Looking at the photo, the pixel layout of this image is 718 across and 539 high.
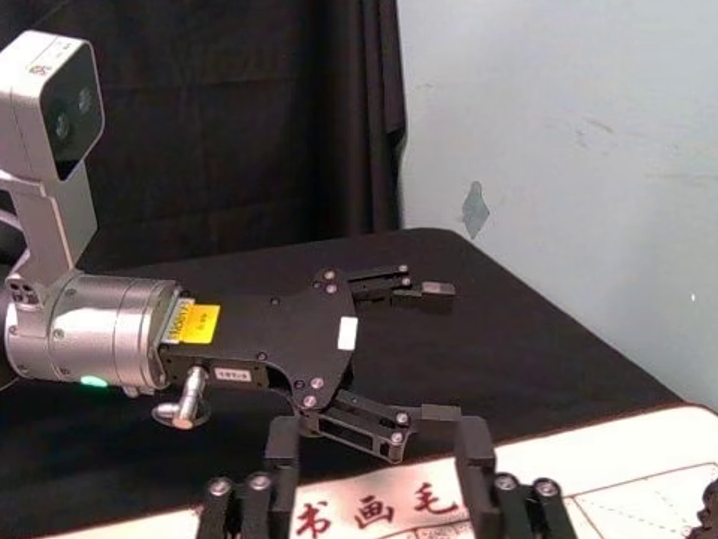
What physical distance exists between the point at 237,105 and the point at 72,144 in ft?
2.121

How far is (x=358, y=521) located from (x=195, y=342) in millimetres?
151

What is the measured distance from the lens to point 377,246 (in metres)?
0.746

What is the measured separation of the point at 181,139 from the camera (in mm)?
816

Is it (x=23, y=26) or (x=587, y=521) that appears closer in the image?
(x=587, y=521)

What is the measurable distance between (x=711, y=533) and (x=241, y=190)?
73.2cm

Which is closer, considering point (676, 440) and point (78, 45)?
point (78, 45)

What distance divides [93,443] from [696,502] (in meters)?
0.398

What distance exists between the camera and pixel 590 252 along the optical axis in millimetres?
536

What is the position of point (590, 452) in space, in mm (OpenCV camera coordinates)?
(153, 122, 395)

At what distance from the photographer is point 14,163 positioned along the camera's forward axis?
8.29 inches

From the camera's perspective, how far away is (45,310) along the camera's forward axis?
0.283m

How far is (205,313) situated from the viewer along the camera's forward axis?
303 millimetres

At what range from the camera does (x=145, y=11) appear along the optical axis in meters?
0.740

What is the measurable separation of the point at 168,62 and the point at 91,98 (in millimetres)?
607

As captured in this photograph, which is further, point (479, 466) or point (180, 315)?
point (180, 315)

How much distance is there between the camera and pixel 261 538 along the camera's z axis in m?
0.124

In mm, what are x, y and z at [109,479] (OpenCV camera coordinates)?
(-165, 139, 390)

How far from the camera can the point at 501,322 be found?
0.562 metres

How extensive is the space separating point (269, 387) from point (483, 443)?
0.163 meters

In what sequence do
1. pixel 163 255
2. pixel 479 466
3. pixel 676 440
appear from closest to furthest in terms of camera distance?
1. pixel 479 466
2. pixel 676 440
3. pixel 163 255

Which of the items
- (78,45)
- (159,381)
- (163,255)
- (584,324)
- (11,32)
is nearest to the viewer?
(78,45)

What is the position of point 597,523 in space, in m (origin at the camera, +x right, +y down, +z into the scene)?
(0.137, 0.146, 0.343)
